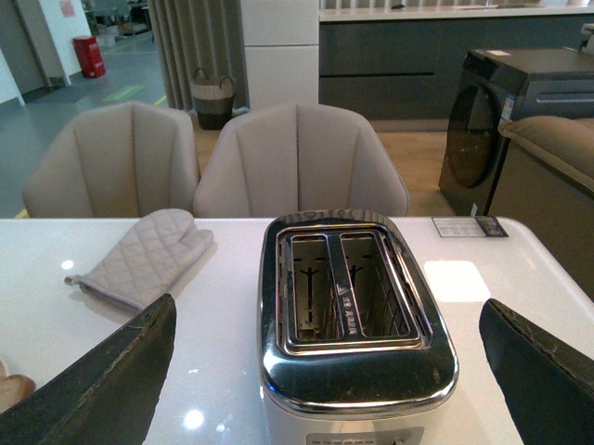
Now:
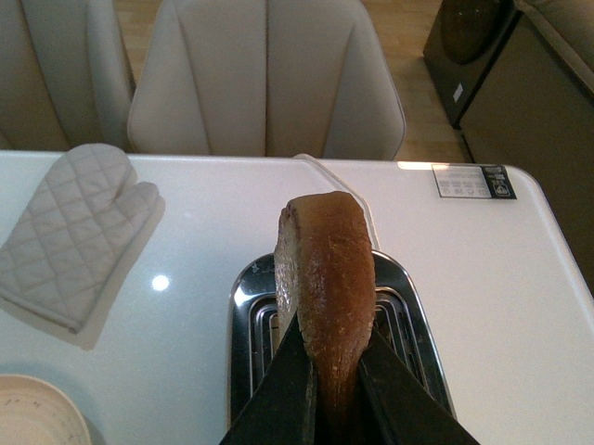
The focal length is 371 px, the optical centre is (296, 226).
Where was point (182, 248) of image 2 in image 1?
[228, 272]
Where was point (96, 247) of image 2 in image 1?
[165, 263]
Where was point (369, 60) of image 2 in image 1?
[373, 151]
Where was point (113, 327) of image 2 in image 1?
hidden
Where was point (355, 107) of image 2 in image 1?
[366, 186]
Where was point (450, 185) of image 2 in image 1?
[449, 229]
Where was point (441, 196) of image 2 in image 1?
[441, 236]
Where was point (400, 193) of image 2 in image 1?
[406, 236]
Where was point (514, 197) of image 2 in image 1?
[506, 236]
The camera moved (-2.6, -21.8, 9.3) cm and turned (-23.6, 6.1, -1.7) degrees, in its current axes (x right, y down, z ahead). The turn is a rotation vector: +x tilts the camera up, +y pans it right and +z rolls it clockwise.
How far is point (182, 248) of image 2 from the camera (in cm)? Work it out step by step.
Match in image 1: (228, 272)
Lens distortion: small
With the camera's turn undone = (228, 272) rotated by (23.6, -6.1, 1.7) degrees = (183, 112)
Parallax in y = 112 - 248 = -136 px
Pixels from centre = 112 - 226 = -114 px
Depth = (focal length * move down - pixels from centre * move ahead) / parallax = (371 * (-21.8) - (-114) * 9.3) / (-136) = (-8087.8 - (-1060.2)) / (-136) = -7027.6 / (-136) = 51.7 cm
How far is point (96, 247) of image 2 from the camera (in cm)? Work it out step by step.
Match in image 1: (165, 263)
Lens distortion: small
With the camera's turn undone = (165, 263) rotated by (23.6, -6.1, 1.7) degrees = (112, 99)
Parallax in y = 99 - 247 = -148 px
Pixels from centre = 99 - 226 = -127 px
Depth = (focal length * move down - pixels from centre * move ahead) / parallax = (371 * (-21.8) - (-127) * 9.3) / (-148) = (-8087.8 - (-1181.1)) / (-148) = -6906.7 / (-148) = 46.7 cm
